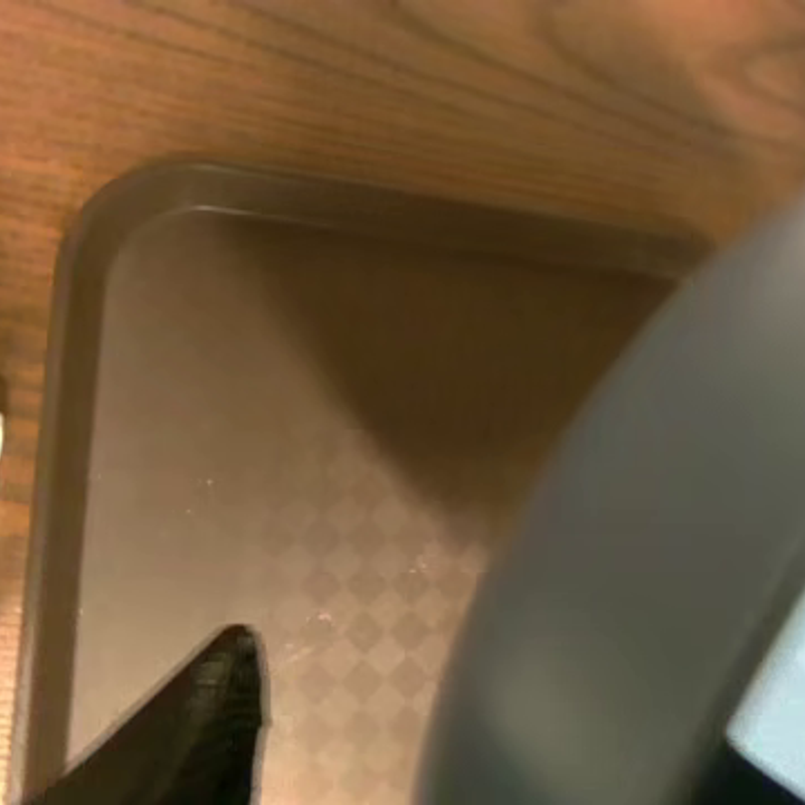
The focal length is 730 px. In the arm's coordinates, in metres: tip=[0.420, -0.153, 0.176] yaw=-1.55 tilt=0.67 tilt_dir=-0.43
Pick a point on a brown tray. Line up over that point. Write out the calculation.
Brown tray: pixel (338, 343)
Where the gripper would land: (243, 558)
Offset right in the picture ~ 0.033 m
Offset up in the picture ~ 0.081 m
Picture right, in the arm's axes = (cos(yaw), sin(yaw)) = (cos(-1.55), sin(-1.55)) = (0.021, -1.000)
Picture up, in the arm's axes = (-sin(yaw), cos(yaw)) = (1.000, 0.021)
Move = offset right * picture right + offset up * picture up = 0.033 * (0.021, -1.000) + 0.081 * (1.000, 0.021) = (0.082, -0.031) m
Goal = tip + move = (0.420, -0.153) + (0.082, -0.031) = (0.502, -0.184) m
Distance to move = sqrt(0.082**2 + (-0.031)**2) = 0.088 m
Already lined up (within 0.02 m)? 0.088 >= 0.02, so no
